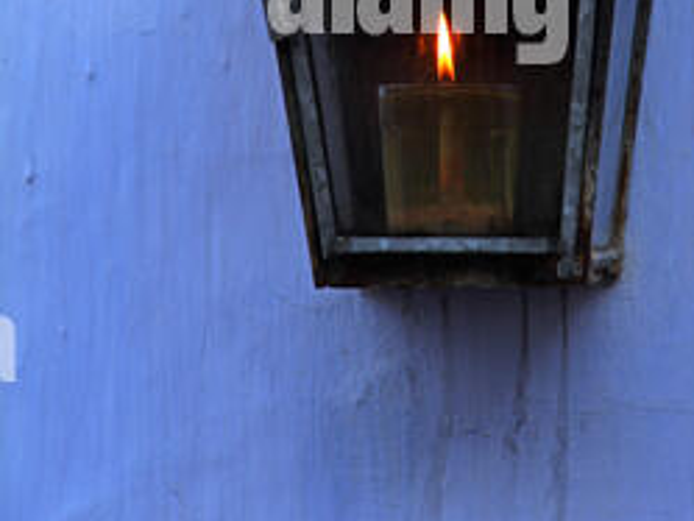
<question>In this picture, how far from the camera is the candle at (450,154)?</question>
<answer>177.0 cm.</answer>
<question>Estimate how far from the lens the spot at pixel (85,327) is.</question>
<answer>196.4 cm.</answer>
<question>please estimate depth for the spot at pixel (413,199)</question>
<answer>177.3 cm.</answer>
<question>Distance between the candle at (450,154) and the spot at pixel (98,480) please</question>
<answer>34.2 cm.</answer>
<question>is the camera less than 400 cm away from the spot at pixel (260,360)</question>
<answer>Yep.</answer>
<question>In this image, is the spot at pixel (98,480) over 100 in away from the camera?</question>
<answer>Nope.</answer>
